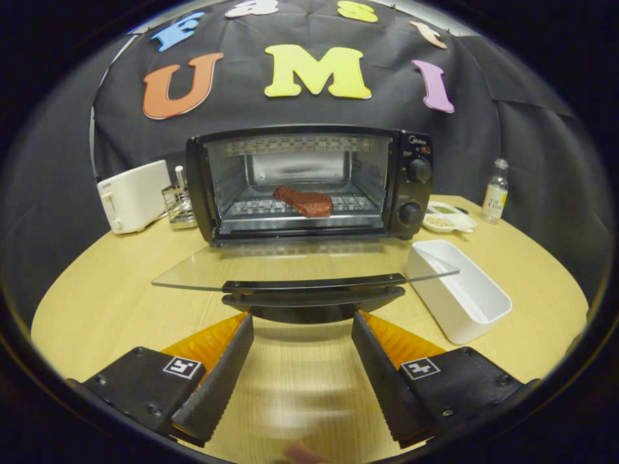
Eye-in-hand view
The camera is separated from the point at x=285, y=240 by 29.2 centimeters.
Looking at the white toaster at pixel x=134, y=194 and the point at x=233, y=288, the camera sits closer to the point at x=233, y=288.
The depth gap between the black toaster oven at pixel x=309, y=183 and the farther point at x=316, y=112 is 8.4 centimeters.
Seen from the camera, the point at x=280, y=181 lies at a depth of 45.3 centimeters.
